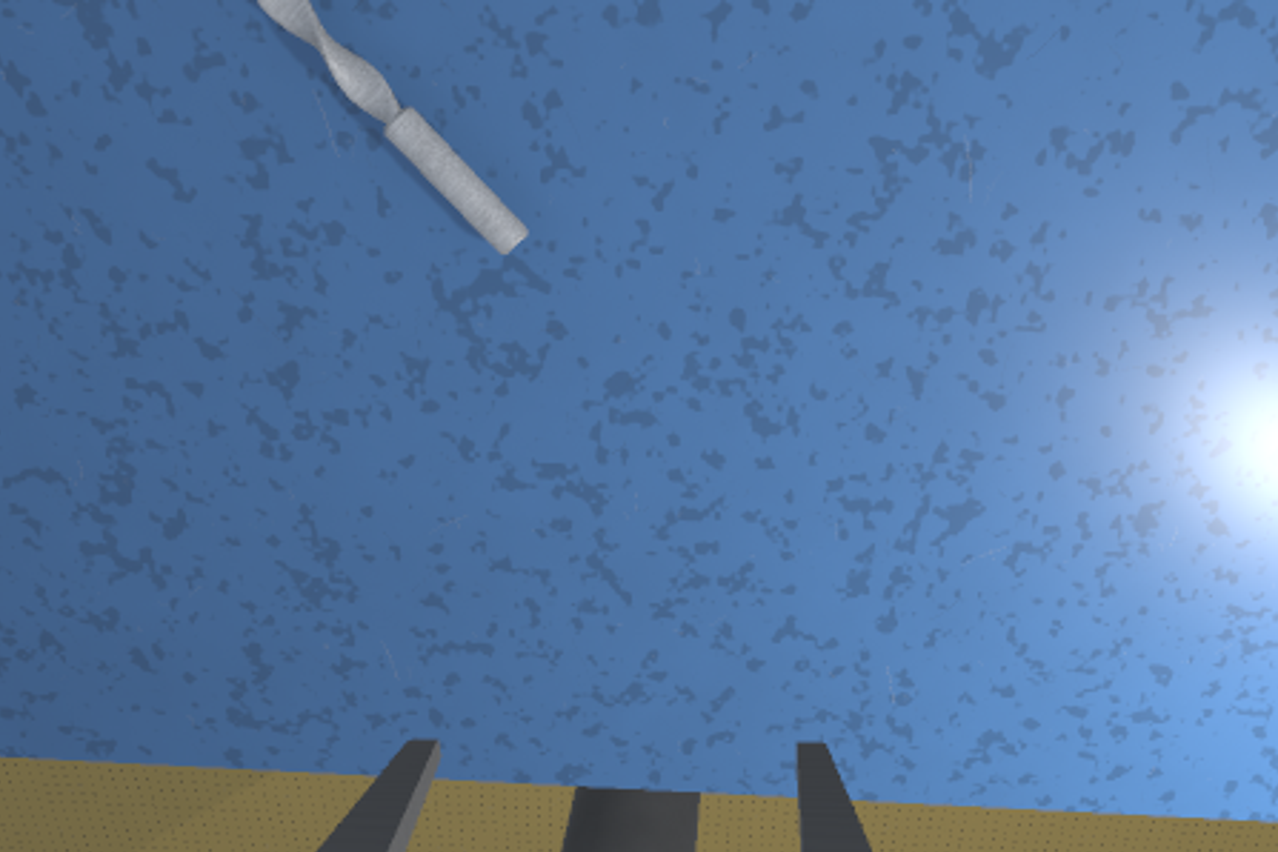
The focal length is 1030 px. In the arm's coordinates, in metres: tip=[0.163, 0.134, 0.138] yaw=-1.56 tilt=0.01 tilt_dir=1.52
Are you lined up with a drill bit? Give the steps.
Drill bit: at (404, 127)
Where the gripper would land: (697, 329)
Offset right in the image ≈ -0.092 m
Offset up in the image ≈ 0.070 m
Image right, in the arm's axes = (cos(yaw), sin(yaw)) = (cos(-1.56), sin(-1.56)) = (0.011, -1.000)
Image up, in the arm's axes = (-sin(yaw), cos(yaw)) = (1.000, 0.011)
Move = offset right * image right + offset up * image up = -0.092 * (0.011, -1.000) + 0.070 * (1.000, 0.011) = (0.069, 0.093) m
New position = tip + move = (0.163, 0.134) + (0.069, 0.093) = (0.232, 0.227) m
Length of the move = sqrt(0.069^2 + 0.093^2) = 0.116 m
Lined up (within 0.02 m)? 0.116 >= 0.02, so no
